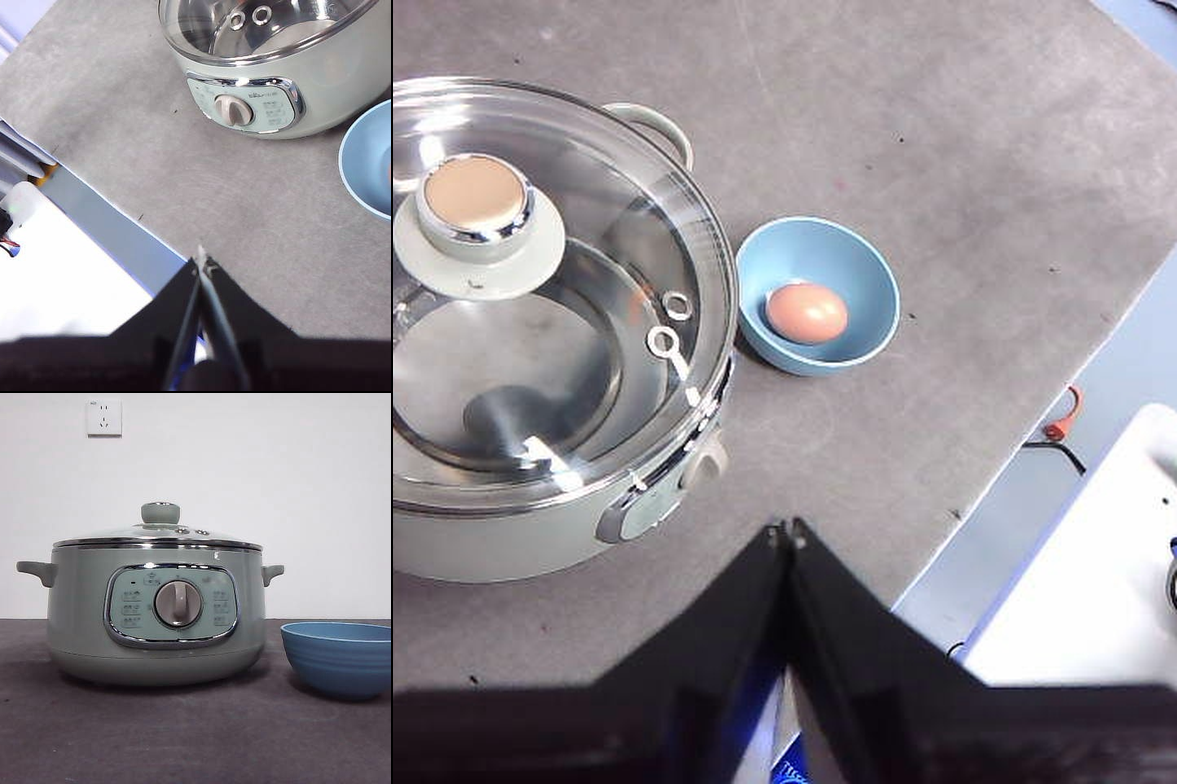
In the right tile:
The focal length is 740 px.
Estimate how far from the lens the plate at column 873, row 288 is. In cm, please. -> 53 cm
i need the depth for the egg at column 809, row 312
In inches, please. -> 20 in
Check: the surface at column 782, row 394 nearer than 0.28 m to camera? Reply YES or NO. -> NO
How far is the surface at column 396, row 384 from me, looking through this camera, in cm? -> 41 cm
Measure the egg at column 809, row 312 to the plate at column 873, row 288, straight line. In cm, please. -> 6 cm
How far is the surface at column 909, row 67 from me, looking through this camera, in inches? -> 28 in
